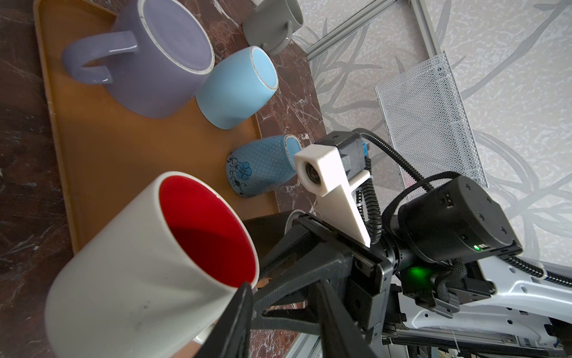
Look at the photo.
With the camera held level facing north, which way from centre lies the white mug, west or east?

west

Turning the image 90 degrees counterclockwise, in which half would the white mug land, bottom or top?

bottom

